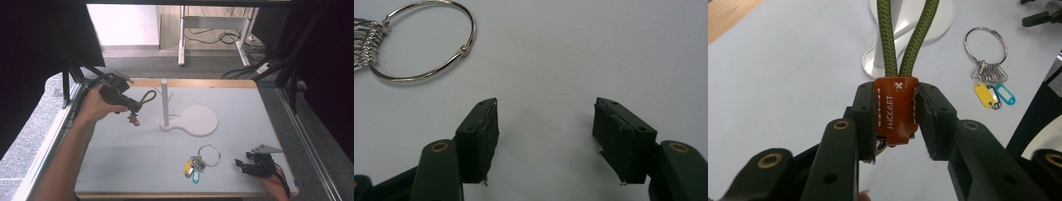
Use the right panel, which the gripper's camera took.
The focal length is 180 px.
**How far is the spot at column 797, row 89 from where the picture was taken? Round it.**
30 centimetres

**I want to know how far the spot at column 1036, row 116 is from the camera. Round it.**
42 centimetres

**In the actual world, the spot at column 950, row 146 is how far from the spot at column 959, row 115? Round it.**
26 centimetres

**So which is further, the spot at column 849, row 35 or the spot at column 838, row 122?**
the spot at column 849, row 35

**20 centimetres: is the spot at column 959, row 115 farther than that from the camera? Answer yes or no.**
yes

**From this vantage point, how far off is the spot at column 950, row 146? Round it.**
8 centimetres

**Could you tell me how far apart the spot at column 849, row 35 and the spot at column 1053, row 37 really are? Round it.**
43 centimetres

